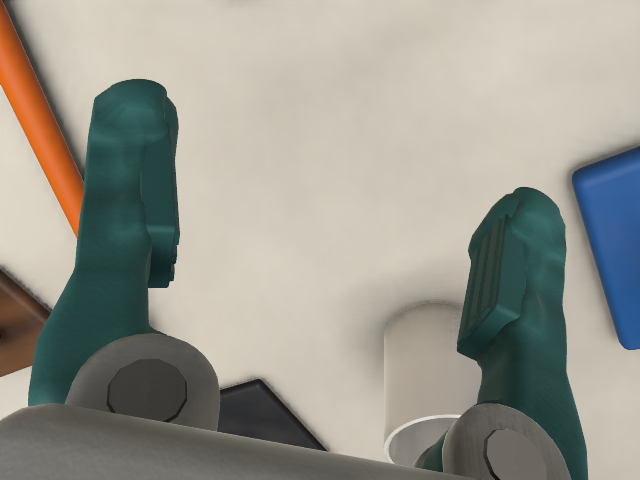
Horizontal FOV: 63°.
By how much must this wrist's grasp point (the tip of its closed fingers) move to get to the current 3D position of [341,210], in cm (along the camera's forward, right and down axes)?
(16.6, 0.8, -0.1)

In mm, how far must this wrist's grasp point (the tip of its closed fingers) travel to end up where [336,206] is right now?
165

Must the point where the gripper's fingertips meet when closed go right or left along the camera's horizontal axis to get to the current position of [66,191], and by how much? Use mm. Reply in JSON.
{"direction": "left", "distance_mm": 138}

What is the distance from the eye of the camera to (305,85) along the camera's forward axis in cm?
24.6

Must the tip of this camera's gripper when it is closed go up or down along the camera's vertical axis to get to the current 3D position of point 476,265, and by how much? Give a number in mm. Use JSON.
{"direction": "down", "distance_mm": 22}

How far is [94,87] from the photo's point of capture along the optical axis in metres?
0.254

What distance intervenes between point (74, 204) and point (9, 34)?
8.8cm

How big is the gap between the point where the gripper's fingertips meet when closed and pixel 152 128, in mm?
43

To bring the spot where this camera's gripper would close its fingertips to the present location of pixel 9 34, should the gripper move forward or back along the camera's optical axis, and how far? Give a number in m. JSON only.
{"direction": "forward", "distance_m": 0.109}

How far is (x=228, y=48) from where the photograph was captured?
0.238 metres

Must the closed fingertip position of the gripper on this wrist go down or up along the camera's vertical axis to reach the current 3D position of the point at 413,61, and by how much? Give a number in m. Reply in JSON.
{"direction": "up", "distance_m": 0.065}

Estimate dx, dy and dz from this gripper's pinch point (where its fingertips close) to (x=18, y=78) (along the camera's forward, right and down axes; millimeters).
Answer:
(117, -143, -59)

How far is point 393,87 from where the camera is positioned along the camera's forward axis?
0.243 meters

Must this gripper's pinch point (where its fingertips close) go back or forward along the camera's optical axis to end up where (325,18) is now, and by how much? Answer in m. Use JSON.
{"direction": "forward", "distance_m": 0.105}

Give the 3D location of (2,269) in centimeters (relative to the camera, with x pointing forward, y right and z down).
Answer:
(33.7, -20.5, 1.9)

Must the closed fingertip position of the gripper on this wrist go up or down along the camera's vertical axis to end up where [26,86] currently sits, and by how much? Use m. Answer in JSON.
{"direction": "up", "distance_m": 0.056}

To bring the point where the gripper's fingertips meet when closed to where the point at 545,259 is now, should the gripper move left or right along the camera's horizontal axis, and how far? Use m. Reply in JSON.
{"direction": "right", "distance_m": 0.043}

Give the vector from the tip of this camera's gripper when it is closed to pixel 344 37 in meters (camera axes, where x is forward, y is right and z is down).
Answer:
(0.109, 0.007, -0.074)
